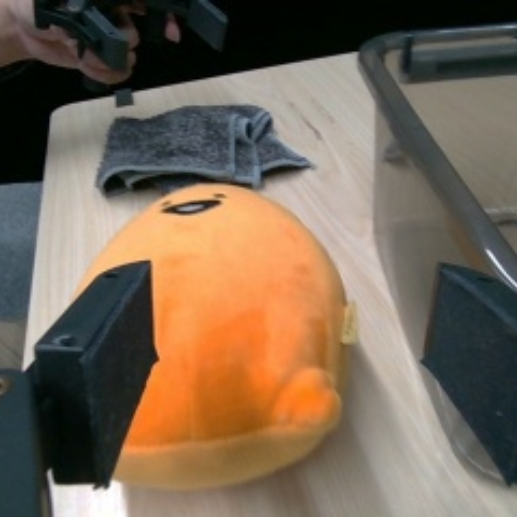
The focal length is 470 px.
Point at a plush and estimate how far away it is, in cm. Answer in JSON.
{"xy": [238, 414], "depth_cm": 16.3}
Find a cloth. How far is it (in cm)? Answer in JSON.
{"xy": [186, 145], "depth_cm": 39.7}
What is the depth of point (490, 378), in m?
0.080
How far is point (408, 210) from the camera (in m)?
0.231
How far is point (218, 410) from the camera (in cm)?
16.2
